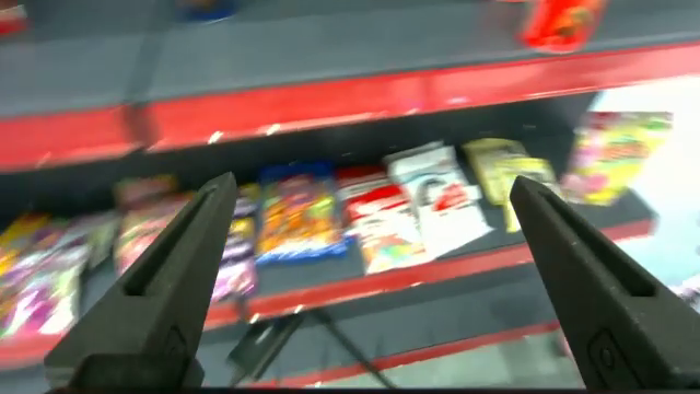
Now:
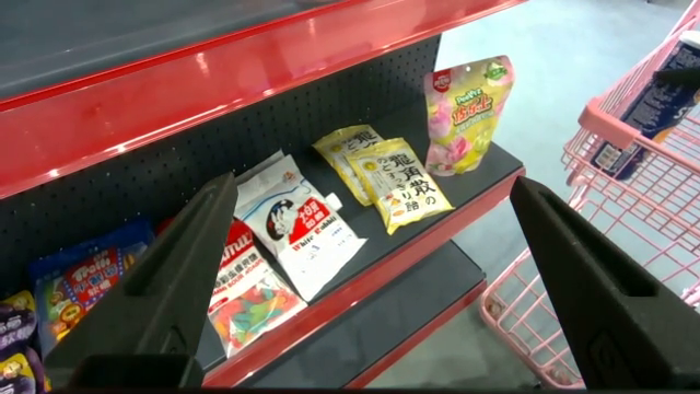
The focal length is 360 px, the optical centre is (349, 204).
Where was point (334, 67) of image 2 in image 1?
[548, 94]
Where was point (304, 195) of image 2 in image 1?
[451, 180]
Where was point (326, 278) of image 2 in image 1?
[454, 246]
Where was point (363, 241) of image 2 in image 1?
[491, 229]
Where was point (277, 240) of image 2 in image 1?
[422, 206]
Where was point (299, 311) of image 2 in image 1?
[427, 261]
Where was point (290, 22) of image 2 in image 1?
[535, 63]
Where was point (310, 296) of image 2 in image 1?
[438, 253]
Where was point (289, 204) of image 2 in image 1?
[437, 183]
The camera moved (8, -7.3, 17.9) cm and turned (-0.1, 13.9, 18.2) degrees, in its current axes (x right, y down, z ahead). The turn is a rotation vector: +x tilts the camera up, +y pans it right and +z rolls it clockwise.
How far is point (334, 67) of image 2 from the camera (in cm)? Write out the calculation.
In image 1: (548, 94)
Lens distortion: small
Without the rotation = (548, 94) rotated by (0.1, -13.9, -18.2) degrees = (408, 64)
Disparity in x = 408 - 334 = 74 px
Pixels from centre = 408 - 349 = 59 px
Depth = (focal length * move right - pixels from centre * move ahead) / disparity = (360 * 8 - 59 * 17.9) / 74 = (2880 - 1056.1) / 74 = 1823.9 / 74 = 24.6 cm
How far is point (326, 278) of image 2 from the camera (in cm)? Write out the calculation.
In image 1: (454, 246)
Lens distortion: small
Without the rotation = (454, 246) rotated by (0.1, -13.9, -18.2) degrees = (373, 224)
Disparity in y = 224 - 278 = -54 px
Pixels from centre = 224 - 204 = 20 px
Depth = (focal length * move down - pixels from centre * move ahead) / disparity = (360 * (-7.3) - 20 * 17.9) / (-54) = (-2628 - 358) / (-54) = -2986 / (-54) = 55.3 cm
